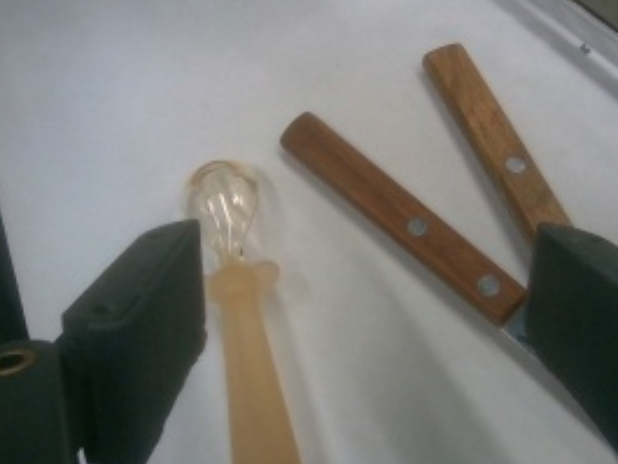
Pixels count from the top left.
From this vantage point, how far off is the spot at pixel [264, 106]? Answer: 20 cm from the camera.
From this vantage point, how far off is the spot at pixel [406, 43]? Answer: 21 cm from the camera.
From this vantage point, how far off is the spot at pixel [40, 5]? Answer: 25 cm from the camera.
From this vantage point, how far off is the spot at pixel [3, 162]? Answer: 21 cm from the camera.
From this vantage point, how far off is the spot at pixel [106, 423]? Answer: 7 cm from the camera.
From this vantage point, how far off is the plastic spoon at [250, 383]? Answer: 15 cm from the camera.
